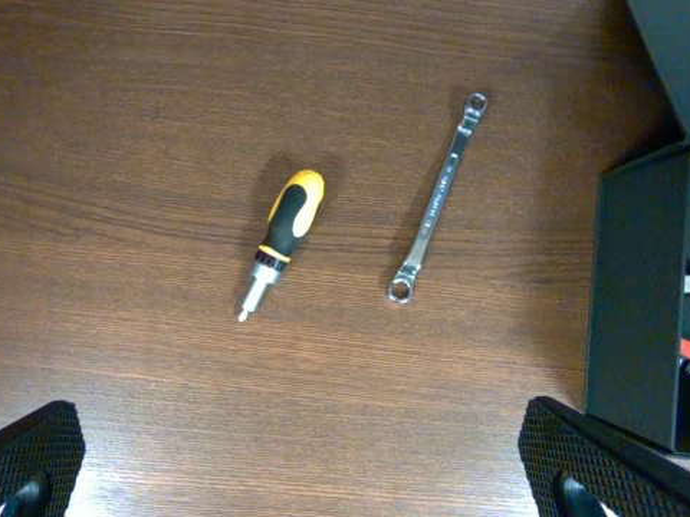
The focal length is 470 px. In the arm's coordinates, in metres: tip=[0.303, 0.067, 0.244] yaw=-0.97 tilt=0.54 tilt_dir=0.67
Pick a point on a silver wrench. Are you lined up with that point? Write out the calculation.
Silver wrench: at (400, 292)
Going straight down, the gripper lands at: (314, 332)
Gap right in the picture ≈ 0.063 m
Gap up in the picture ≈ 0.031 m
Picture right, in the arm's axes = (cos(yaw), sin(yaw)) = (cos(-0.97), sin(-0.97)) = (0.565, -0.825)
Picture up, in the arm's axes = (-sin(yaw), cos(yaw)) = (0.825, 0.565)
Move = gap right * picture right + gap up * picture up = 0.063 * (0.565, -0.825) + 0.031 * (0.825, 0.565) = (0.061, -0.034) m
New position = tip + move = (0.303, 0.067) + (0.061, -0.034) = (0.364, 0.033) m
Length of the move = sqrt(0.061^2 + (-0.034)^2) = 0.070 m
Lined up (within 0.02 m)? 0.070 >= 0.02, so no
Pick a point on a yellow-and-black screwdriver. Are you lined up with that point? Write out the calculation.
Yellow-and-black screwdriver: at (298, 201)
Going straight down, the gripper lands at: (314, 332)
Gap right in the picture ≈ -0.012 m
Gap up in the picture ≈ 0.092 m
Picture right, in the arm's axes = (cos(yaw), sin(yaw)) = (cos(-0.97), sin(-0.97)) = (0.565, -0.825)
Picture up, in the arm's axes = (-sin(yaw), cos(yaw)) = (0.825, 0.565)
Move = gap right * picture right + gap up * picture up = -0.012 * (0.565, -0.825) + 0.092 * (0.825, 0.565) = (0.069, 0.062) m
New position = tip + move = (0.303, 0.067) + (0.069, 0.062) = (0.372, 0.129) m
Length of the move = sqrt(0.069^2 + 0.062^2) = 0.093 m
Lined up (within 0.02 m)? 0.093 >= 0.02, so no
